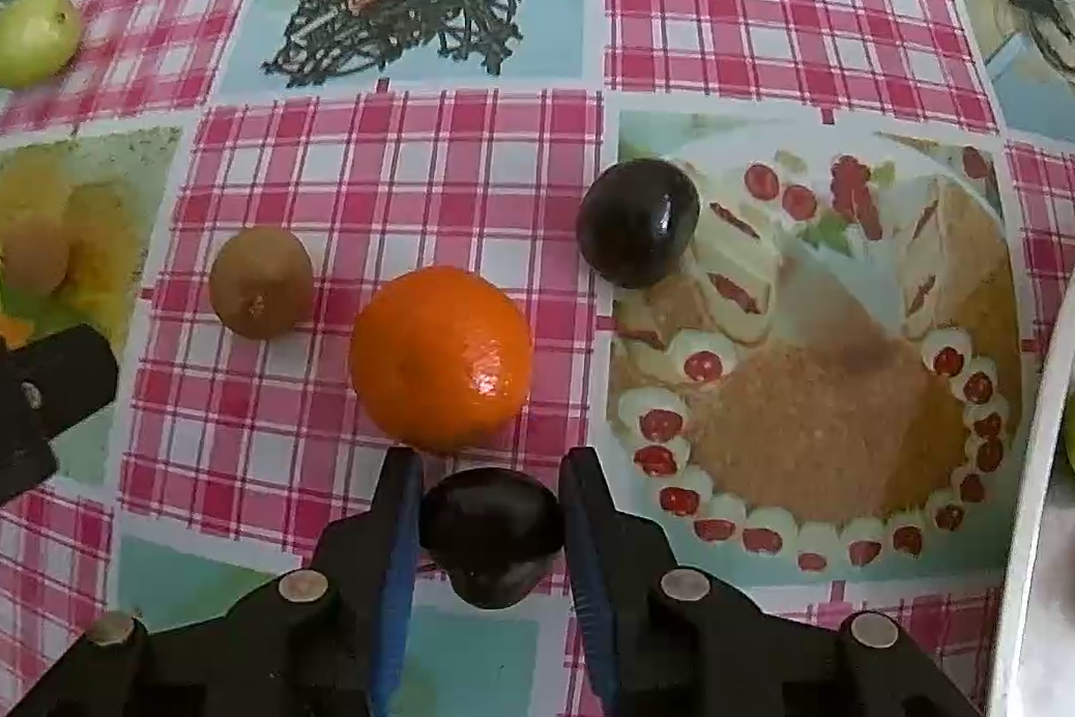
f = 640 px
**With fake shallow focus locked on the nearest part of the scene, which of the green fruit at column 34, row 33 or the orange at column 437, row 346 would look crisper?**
the orange

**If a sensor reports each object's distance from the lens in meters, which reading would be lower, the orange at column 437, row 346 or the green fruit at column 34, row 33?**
the orange

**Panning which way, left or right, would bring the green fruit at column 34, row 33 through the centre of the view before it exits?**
left

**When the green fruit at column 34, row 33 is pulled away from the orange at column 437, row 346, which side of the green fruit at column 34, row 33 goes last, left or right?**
right

